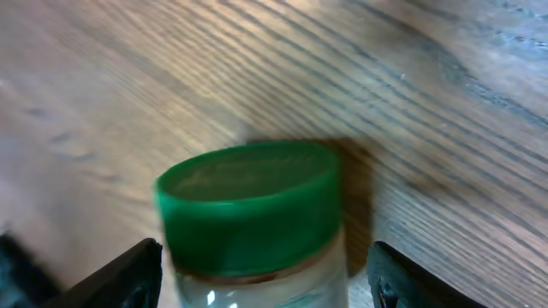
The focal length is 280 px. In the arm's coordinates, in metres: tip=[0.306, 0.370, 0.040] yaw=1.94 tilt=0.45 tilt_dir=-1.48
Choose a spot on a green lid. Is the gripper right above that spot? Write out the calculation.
Green lid: at (276, 217)
Going straight down, the gripper lands at: (270, 254)
Error right in the picture ≈ 0.001 m
Error up in the picture ≈ 0.014 m
Picture right, in the arm's axes = (cos(yaw), sin(yaw)) = (cos(1.94), sin(1.94)) = (-0.361, 0.933)
Picture up, in the arm's axes = (-sin(yaw), cos(yaw)) = (-0.933, -0.361)
Move = error right × picture right + error up × picture up = 0.001 × (-0.361, 0.933) + 0.014 × (-0.933, -0.361) = (-0.013, -0.004) m
Target = tip + move = (0.306, 0.370) + (-0.013, -0.004) = (0.293, 0.366) m
Length of the move = √((-0.013)² + (-0.004)²) = 0.014 m
Lined up (within 0.02 m)? 0.014 < 0.02, so yes
